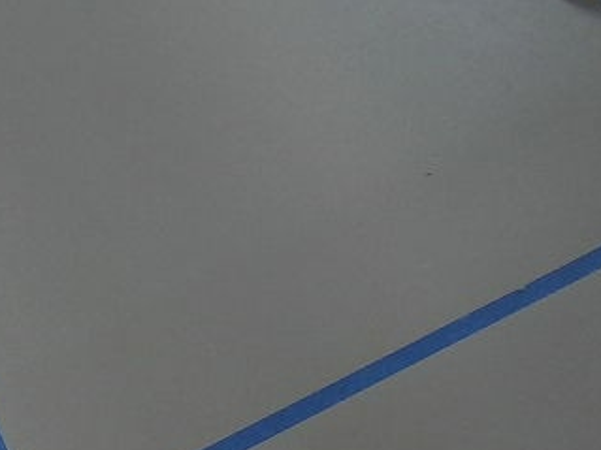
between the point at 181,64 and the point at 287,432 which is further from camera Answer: the point at 181,64
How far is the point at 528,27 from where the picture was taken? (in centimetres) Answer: 50 cm
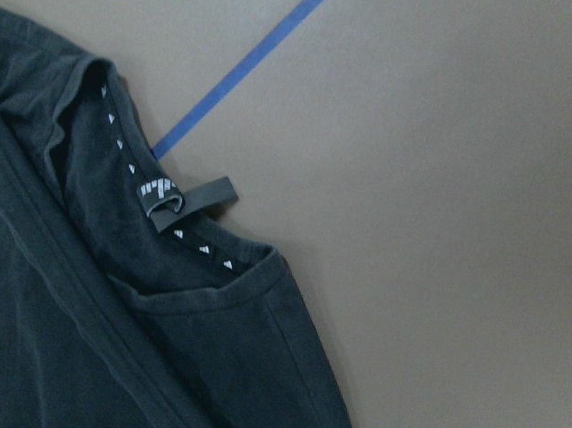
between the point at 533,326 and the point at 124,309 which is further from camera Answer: the point at 124,309
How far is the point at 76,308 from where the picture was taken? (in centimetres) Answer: 29 cm
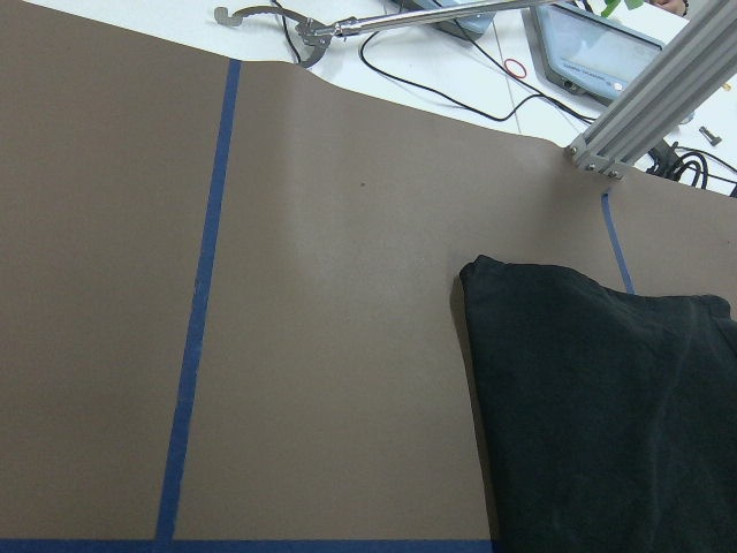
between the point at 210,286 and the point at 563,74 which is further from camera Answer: the point at 563,74
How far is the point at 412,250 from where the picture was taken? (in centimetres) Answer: 45 cm
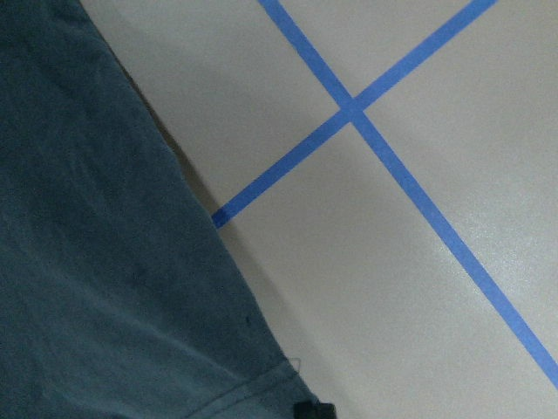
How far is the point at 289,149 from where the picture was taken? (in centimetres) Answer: 26 cm
